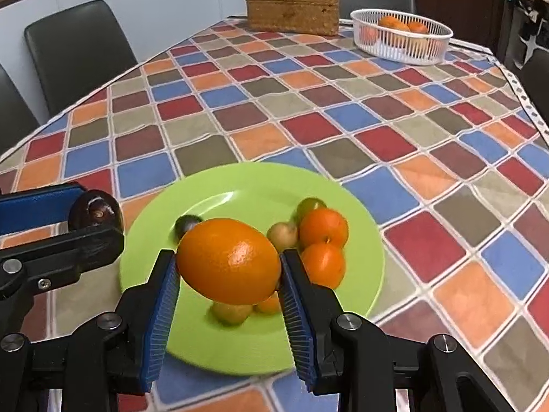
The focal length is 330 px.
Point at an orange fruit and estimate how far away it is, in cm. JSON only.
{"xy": [224, 258], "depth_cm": 10.4}
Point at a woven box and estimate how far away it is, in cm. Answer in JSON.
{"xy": [311, 13], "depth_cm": 79.8}
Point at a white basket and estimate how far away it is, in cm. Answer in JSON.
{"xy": [411, 48], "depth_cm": 64.7}
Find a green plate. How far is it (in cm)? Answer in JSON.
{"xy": [260, 195], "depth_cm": 33.3}
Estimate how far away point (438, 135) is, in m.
0.411
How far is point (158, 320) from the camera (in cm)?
8.3
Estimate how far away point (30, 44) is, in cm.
86.1
